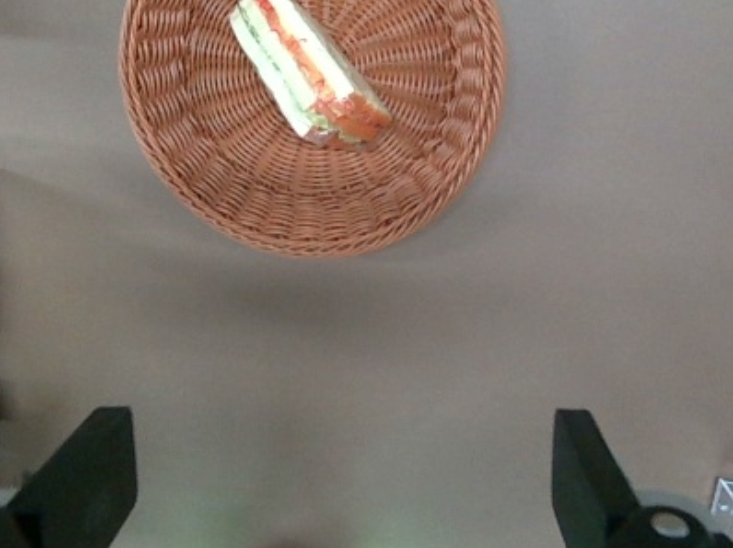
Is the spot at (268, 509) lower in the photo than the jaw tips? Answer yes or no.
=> Yes
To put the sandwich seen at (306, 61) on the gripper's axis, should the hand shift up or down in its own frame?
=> Up
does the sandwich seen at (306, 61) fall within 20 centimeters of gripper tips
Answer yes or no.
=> No
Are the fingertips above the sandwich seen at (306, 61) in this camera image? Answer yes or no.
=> No
